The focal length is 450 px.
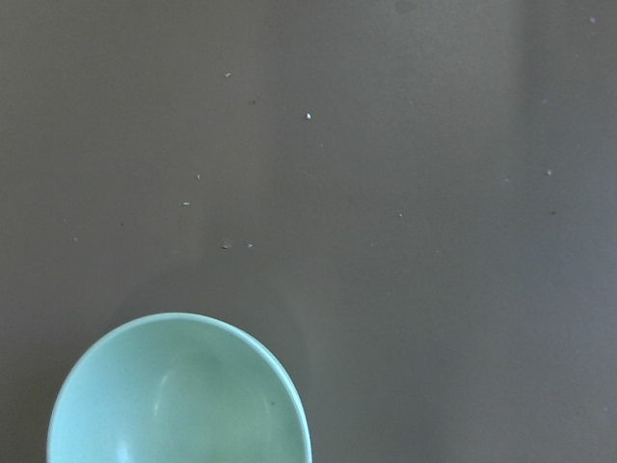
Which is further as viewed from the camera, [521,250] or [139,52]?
[139,52]

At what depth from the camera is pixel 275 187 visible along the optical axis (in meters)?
0.279

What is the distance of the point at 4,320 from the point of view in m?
0.297

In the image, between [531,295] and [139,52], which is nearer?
[531,295]

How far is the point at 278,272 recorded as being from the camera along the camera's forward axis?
0.274 metres

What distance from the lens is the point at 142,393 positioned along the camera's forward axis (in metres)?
0.263

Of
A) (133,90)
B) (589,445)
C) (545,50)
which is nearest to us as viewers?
(589,445)

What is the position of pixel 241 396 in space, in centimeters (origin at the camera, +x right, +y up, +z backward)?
(-4.1, -10.0, -26.8)

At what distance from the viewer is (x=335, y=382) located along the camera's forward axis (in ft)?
0.865

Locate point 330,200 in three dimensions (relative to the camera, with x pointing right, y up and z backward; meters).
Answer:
(0.013, 0.018, -0.273)

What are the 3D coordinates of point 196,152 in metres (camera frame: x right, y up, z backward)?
(-0.073, 0.050, -0.288)

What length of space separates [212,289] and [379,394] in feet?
0.389

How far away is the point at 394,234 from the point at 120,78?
20.9cm

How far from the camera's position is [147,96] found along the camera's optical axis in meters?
0.296

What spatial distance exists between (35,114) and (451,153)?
0.279 meters

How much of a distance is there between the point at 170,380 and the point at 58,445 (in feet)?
0.209

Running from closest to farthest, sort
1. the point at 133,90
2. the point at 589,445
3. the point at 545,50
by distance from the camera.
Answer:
the point at 589,445, the point at 545,50, the point at 133,90

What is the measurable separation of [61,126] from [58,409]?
183mm

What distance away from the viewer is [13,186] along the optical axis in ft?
1.000

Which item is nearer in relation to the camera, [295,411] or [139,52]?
[295,411]

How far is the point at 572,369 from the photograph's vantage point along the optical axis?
0.245 meters

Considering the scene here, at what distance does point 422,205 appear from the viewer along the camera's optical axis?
0.869ft

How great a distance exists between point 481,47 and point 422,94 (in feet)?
0.145
